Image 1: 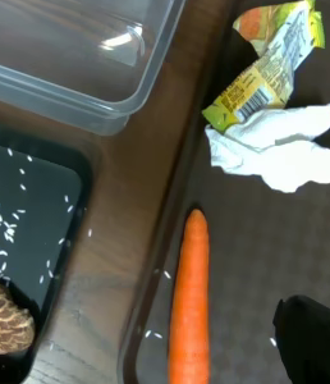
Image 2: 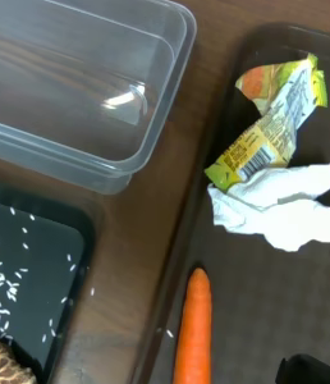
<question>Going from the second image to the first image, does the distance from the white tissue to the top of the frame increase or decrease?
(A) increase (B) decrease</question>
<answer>B</answer>
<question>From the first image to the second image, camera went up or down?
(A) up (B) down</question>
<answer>A</answer>
